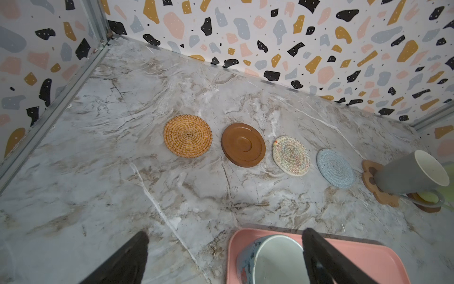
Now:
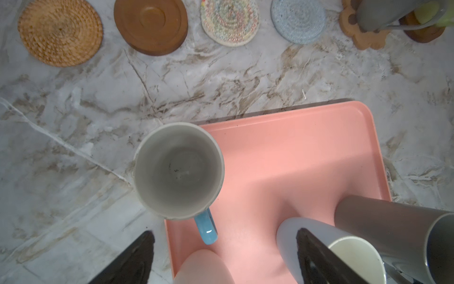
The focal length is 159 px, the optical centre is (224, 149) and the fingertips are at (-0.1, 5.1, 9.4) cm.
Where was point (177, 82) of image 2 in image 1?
[251, 188]
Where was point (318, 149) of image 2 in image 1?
out of view
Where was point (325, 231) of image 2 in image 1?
out of view
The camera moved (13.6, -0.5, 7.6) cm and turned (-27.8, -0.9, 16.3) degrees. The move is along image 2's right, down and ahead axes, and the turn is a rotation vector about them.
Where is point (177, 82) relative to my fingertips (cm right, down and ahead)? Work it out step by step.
Match in image 1: (251, 188)
Lens distortion: small
With the camera's turn undone = (251, 188) rotated by (27.8, 0.9, -16.3) degrees = (253, 101)
Shift in x = 253 - 177 = 76 px
Pixels from centre = 253 - 224 = 29 px
Depth = (focal length * move right - pixels from centre * move ahead) / shift = (159 * 13.6 - 29 * 7.6) / 76 = (2162.4 - 220.4) / 76 = 1942 / 76 = 25.6 cm
Right of the camera ≈ -7.4 cm
Down from the camera ≈ -10.1 cm
Offset = (right, down, depth) - fingertips = (-7.4, -10.1, 25.6) - (-0.1, 5.1, 9.4) = (-7.3, -15.2, 16.2) cm
Between the fingers? no
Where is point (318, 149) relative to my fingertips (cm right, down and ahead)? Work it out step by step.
Match in image 1: out of view, so can't triangulate
Estimated depth ≈ 28.2 cm
Right of the camera ≈ 16.8 cm
Down from the camera ≈ -0.1 cm
Offset = (right, down, depth) - fingertips = (16.8, -0.1, 28.2) - (-0.1, 5.1, 9.4) = (16.9, -5.2, 18.8) cm
Between the fingers? no
